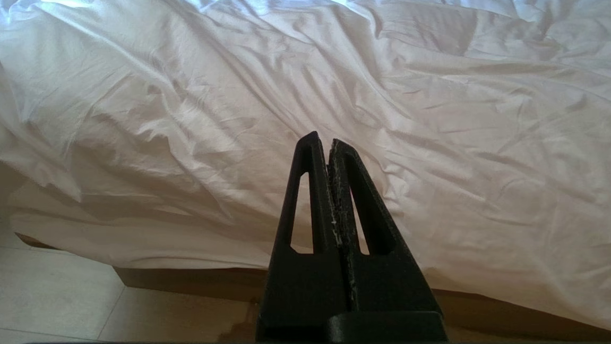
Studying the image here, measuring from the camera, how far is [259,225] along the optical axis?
1.380 ft

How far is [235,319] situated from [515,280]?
601mm

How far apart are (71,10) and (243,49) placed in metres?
0.273

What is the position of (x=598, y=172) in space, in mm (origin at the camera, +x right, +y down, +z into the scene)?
(330, 0, 393)

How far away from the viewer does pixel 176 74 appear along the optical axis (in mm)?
411

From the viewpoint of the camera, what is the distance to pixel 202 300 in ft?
2.669

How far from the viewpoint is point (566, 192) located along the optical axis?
0.388 metres

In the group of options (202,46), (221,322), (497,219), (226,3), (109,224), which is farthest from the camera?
(221,322)

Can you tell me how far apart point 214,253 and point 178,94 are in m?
0.261

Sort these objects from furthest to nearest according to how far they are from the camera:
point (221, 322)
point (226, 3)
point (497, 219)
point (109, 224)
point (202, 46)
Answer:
1. point (221, 322)
2. point (226, 3)
3. point (109, 224)
4. point (202, 46)
5. point (497, 219)

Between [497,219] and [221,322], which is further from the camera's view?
[221,322]

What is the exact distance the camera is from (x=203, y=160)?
402 mm

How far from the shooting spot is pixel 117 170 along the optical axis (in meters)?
0.432

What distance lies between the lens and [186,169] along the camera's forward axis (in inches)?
16.16

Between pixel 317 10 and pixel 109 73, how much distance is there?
33.3 centimetres

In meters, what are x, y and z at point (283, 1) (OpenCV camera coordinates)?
(-0.041, -0.314, 0.635)

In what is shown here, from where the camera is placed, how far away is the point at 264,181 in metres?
0.386

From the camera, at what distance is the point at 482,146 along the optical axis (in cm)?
39.2

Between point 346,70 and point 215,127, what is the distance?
0.184 m

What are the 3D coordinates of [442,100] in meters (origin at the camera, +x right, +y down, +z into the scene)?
(0.165, -0.086, 0.418)

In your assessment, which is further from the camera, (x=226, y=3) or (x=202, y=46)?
(x=226, y=3)

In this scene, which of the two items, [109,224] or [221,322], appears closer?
[109,224]

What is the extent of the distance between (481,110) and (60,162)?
0.517 m
